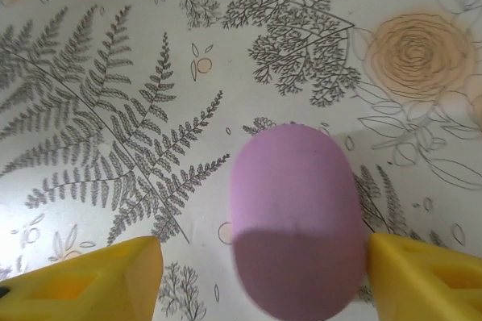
Q1. to reach the lilac charging case located at (298,239) the gripper should move how much each direction in its frame
Reply in plain English.
A1. Getting the fingertips onto the lilac charging case located at (298,239) requires moving 1.0 centimeters to the right, 0.7 centimeters up and 0.3 centimeters back.

